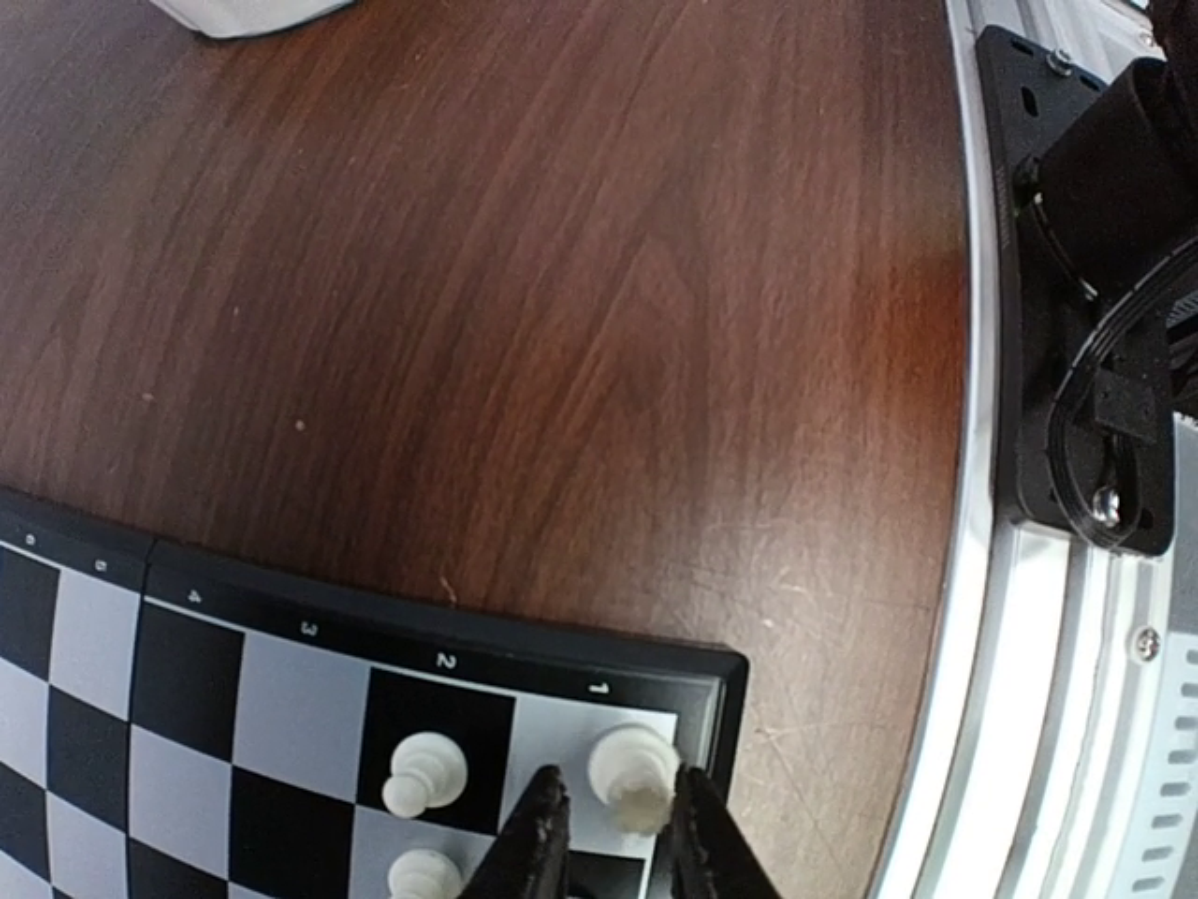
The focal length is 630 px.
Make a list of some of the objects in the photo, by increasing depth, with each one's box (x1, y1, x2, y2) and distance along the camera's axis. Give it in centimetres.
- white object: [382, 732, 468, 818]; 11.0 cm
- black and white chessboard: [0, 491, 747, 899]; 11.5 cm

